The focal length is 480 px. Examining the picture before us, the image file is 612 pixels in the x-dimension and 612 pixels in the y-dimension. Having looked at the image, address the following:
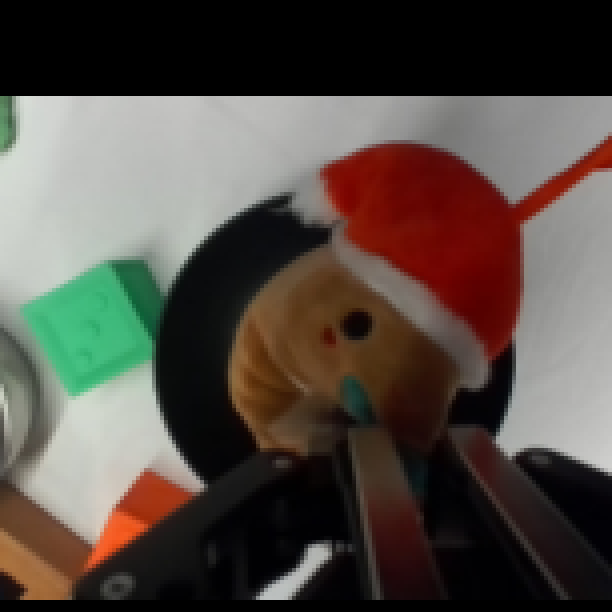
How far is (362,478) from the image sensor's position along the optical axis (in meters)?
0.09

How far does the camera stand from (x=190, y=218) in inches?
11.47

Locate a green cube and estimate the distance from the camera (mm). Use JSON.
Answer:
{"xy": [94, 322], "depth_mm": 248}

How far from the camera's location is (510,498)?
0.09 meters

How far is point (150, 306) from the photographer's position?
266 millimetres

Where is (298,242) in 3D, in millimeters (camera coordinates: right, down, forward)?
(-5, -35, 273)

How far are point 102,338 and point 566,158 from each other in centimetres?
27.3

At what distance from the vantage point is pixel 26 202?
29.1cm

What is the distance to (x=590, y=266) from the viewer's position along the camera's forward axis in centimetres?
29.2

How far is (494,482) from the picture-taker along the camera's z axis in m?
0.09

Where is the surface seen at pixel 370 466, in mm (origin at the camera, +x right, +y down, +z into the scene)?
(13, 33, 99)

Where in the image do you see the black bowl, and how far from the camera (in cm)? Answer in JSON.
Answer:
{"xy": [198, 310], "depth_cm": 25.8}

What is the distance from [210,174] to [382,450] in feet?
0.74

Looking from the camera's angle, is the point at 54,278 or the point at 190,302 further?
the point at 54,278

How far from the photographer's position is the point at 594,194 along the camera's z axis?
0.29 metres

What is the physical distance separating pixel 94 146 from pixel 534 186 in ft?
0.83

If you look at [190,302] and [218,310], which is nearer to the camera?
[190,302]

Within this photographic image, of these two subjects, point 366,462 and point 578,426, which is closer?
point 366,462

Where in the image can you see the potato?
(358, 330)

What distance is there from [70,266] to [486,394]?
25.1 centimetres
